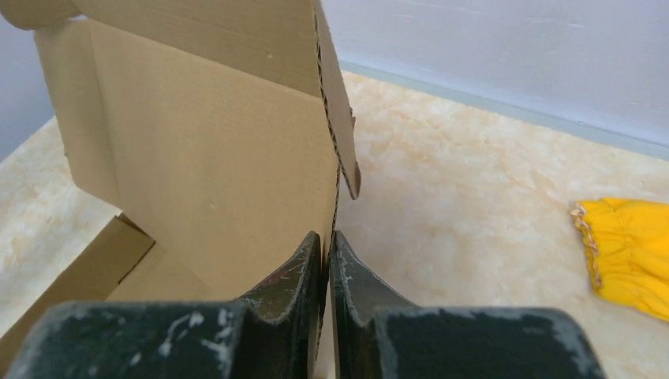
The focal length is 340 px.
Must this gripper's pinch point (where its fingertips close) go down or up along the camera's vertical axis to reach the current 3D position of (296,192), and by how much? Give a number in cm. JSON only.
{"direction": "up", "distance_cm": 2.0}

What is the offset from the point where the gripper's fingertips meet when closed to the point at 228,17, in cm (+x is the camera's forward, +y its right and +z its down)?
(1.7, -4.8, -10.6)

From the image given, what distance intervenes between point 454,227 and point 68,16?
1.198 ft

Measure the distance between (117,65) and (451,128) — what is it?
1.042ft

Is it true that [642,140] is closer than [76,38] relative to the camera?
No

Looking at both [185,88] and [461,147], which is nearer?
[185,88]

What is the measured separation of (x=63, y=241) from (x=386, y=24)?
489 mm

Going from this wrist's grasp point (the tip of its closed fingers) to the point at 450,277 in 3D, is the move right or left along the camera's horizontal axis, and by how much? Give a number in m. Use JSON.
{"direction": "right", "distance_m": 0.104}

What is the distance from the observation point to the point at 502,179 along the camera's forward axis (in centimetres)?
33.0

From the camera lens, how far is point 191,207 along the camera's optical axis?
26.1cm

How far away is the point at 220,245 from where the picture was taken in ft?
0.84

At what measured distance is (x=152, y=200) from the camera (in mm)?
298

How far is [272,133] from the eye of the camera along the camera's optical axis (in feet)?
0.60

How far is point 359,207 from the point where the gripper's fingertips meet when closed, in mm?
206

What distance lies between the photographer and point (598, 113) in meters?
0.34

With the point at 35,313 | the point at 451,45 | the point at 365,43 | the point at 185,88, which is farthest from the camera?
the point at 365,43

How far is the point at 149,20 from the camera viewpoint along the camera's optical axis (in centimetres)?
21.1

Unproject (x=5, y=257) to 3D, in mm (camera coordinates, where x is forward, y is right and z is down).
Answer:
(443, -432, 86)

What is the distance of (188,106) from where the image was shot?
8.69 inches

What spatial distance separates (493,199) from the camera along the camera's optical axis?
0.32 meters

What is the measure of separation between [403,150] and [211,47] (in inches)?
9.41

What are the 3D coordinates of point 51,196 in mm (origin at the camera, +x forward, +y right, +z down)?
(484, -407, 6)

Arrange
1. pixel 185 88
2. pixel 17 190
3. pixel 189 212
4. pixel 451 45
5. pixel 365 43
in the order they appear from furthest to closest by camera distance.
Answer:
1. pixel 17 190
2. pixel 365 43
3. pixel 451 45
4. pixel 189 212
5. pixel 185 88

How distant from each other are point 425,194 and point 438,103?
12.3cm

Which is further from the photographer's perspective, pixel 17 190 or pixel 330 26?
pixel 17 190

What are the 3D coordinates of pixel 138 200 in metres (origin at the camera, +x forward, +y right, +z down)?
(0.316, -0.183, 0.008)

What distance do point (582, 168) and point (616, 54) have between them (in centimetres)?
10.0
